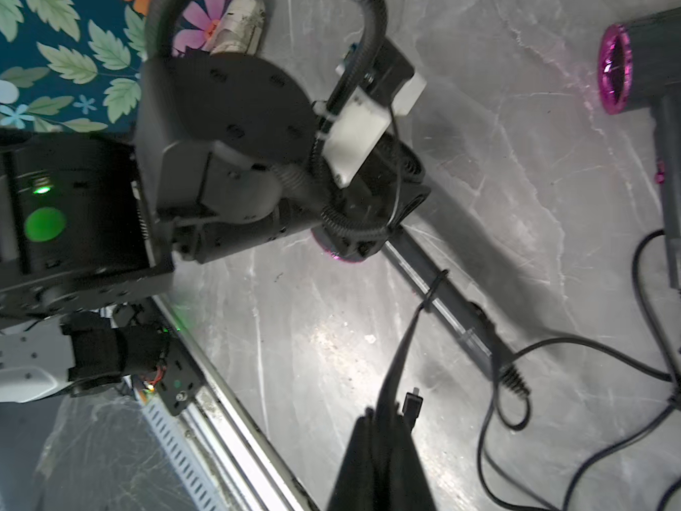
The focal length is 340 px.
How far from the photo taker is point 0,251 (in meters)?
0.17

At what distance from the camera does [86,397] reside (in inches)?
24.17

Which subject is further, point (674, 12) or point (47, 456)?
point (47, 456)

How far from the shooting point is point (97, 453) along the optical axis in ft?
1.95

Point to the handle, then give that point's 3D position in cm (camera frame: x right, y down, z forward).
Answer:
[464, 314], at (11.5, 5.0, 30.6)

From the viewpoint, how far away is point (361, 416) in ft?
0.31

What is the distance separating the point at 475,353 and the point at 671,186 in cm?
22.4

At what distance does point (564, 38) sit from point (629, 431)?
0.39 meters

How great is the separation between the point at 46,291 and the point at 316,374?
0.32 m

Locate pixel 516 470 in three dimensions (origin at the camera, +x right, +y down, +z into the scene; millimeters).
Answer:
(183, 206, 345)

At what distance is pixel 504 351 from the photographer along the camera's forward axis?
0.986ft

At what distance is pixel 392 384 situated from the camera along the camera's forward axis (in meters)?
0.12

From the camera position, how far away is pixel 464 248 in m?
0.38

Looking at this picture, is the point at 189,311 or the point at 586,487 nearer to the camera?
the point at 586,487

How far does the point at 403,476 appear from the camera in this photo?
0.07m

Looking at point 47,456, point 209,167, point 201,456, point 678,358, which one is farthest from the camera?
point 47,456

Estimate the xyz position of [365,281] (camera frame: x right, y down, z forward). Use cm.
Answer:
(3.4, 2.9, 42.8)

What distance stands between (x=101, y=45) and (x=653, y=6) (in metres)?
0.72
